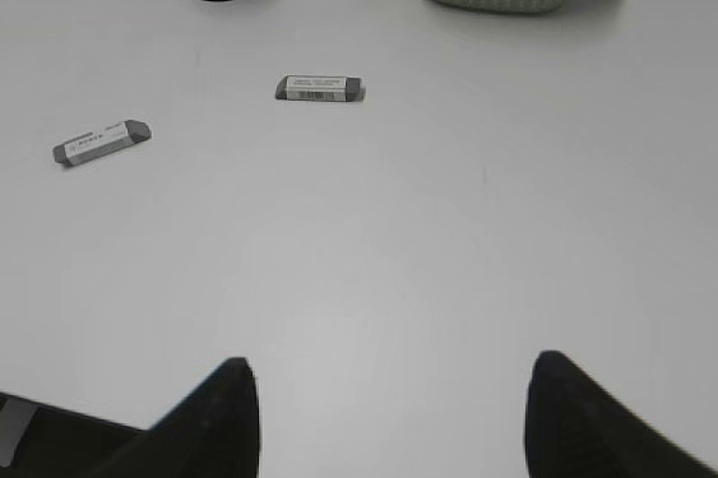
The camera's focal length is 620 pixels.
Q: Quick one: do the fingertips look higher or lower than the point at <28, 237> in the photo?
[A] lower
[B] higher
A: A
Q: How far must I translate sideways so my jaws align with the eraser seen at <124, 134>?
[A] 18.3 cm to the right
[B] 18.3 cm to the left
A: B
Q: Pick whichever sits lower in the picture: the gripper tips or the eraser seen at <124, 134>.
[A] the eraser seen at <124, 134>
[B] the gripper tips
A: B
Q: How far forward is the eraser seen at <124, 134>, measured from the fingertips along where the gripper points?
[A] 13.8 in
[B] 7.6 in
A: A
